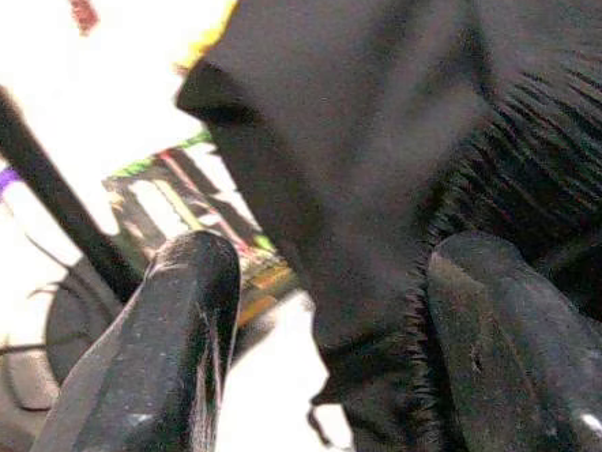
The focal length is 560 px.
The point at (x=143, y=63) lies at roughly 39 in from the camera.
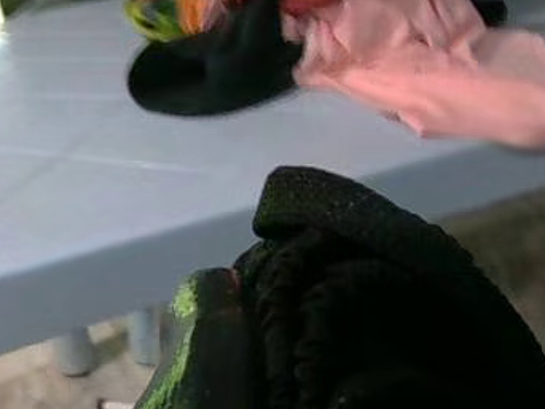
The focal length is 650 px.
The point at (x=403, y=145) lies at roughly 15 in from the camera.
